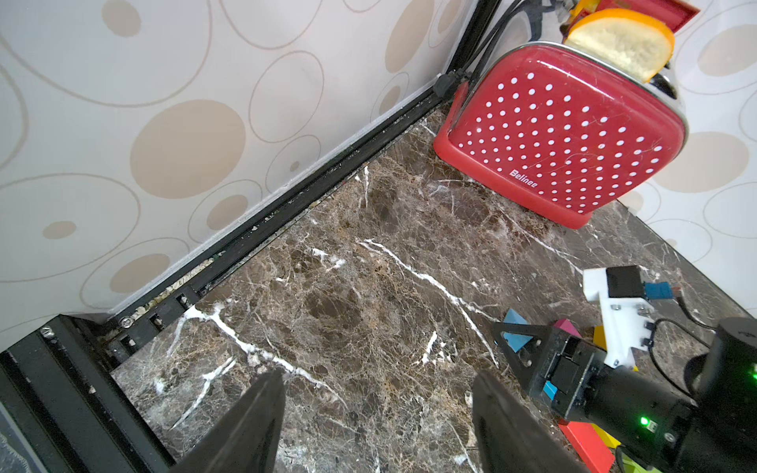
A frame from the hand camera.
left/right distance from the fingertips to the small blue block @ 516,340
Answer in centimetres.
16.8 centimetres to the right.
Measured only along the gripper's pointing direction, how far away from the fingertips is the small blue block @ 516,340? Answer in centimetres.
16.5 centimetres.
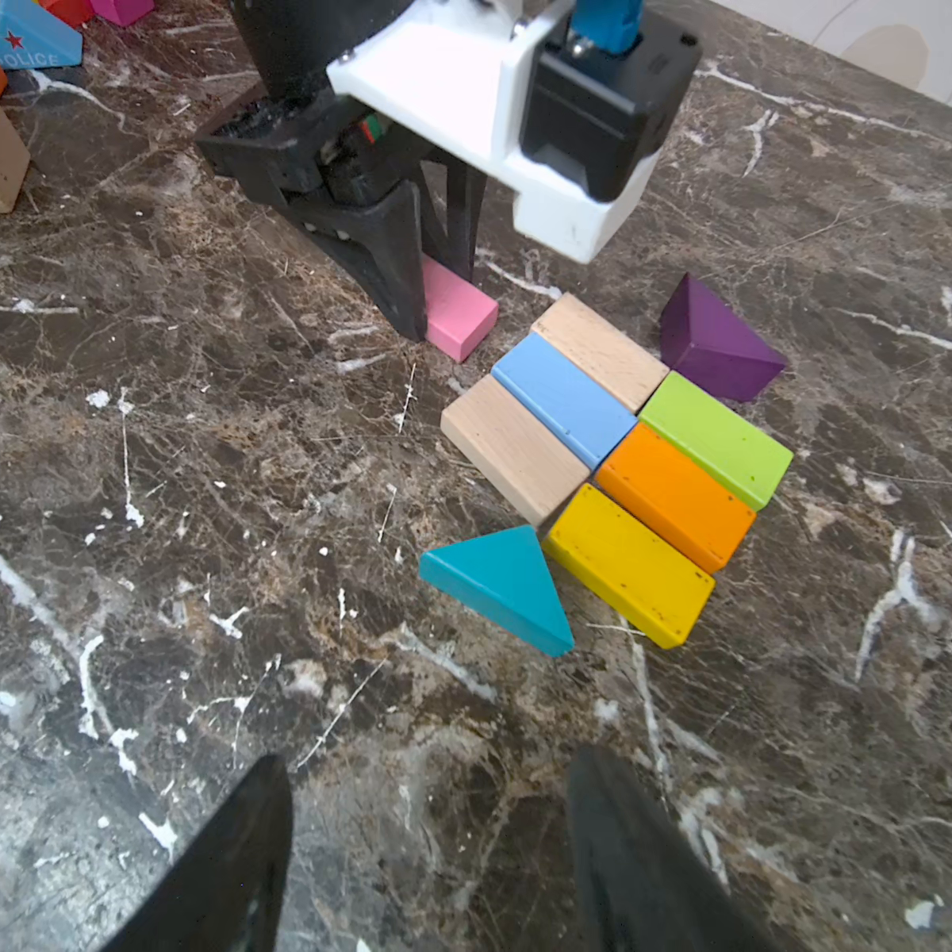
left/right distance from the fingertips to the orange block @ 651,477
Answer in centimetres.
8.7 centimetres to the right.
Measured only along the gripper's pointing direction, how far away from the fingertips is the yellow block @ 630,566? Answer in centimetres.
10.4 centimetres.
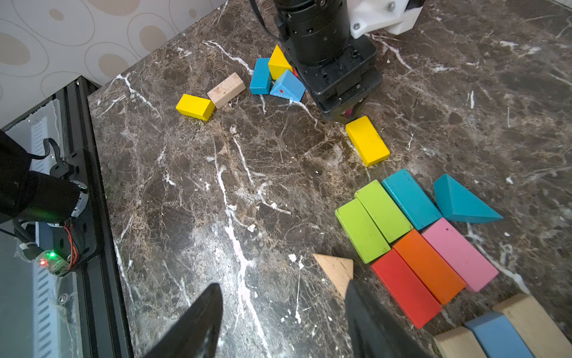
left/right distance from the fingertips to the yellow brick @ 366,139
Answer in centimetres.
10.1 centimetres to the right.
Measured only along the gripper's pointing direction, how far away from the fingertips is the yellow brick @ 366,139? Answer in centimetres.
18.5 centimetres.
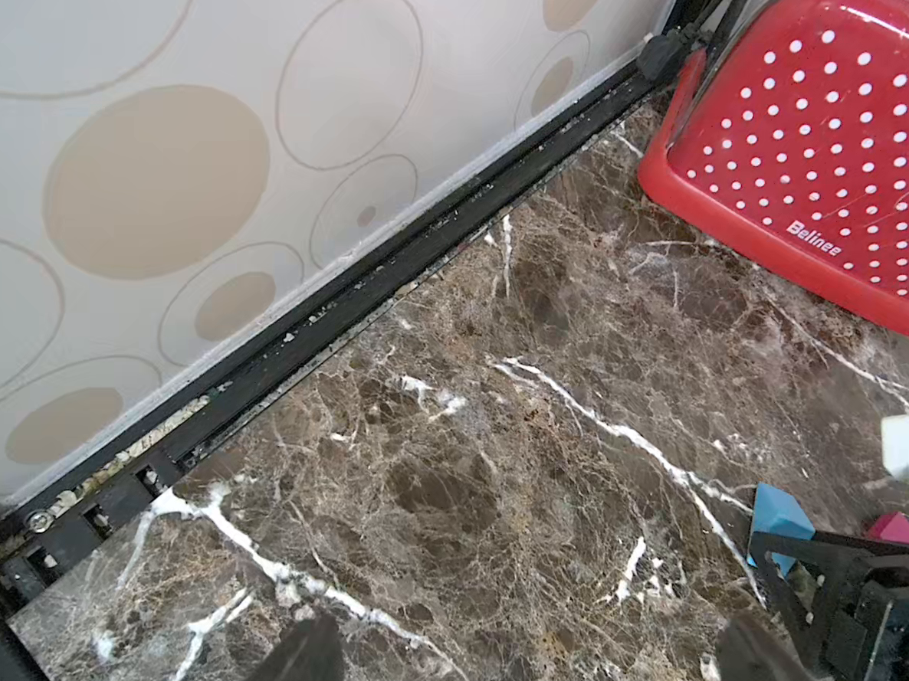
left/right distance from the fingertips to the small blue block @ 779,516
Answer in centimetres.
17.0 centimetres to the right.
Measured only along the gripper's pointing direction, how far away from the fingertips is the small blue block @ 779,516? Answer in centimetres.
19.8 centimetres.
